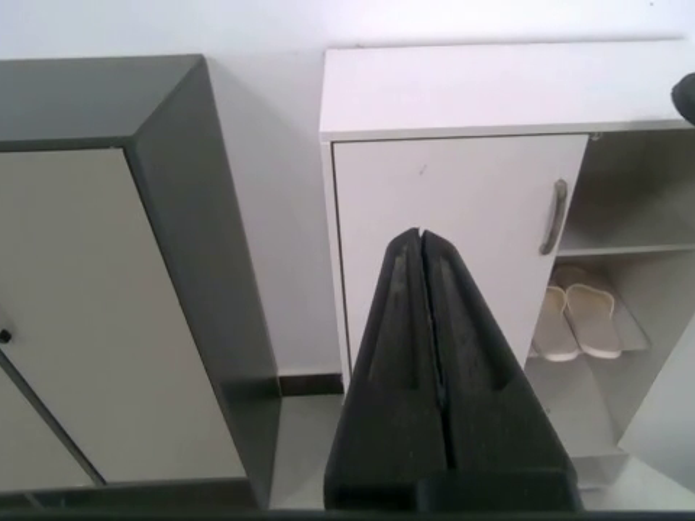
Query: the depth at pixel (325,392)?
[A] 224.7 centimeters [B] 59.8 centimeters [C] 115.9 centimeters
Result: C
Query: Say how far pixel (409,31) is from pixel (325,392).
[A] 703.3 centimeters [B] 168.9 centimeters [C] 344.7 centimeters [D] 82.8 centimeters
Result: D
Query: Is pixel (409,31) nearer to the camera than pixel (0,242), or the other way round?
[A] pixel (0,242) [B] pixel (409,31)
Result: A
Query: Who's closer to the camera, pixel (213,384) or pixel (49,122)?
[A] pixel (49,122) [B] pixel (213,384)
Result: A
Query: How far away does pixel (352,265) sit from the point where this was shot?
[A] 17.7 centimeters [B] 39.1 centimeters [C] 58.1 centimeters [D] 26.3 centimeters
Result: C
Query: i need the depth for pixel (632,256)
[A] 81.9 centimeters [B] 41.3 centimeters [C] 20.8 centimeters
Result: A
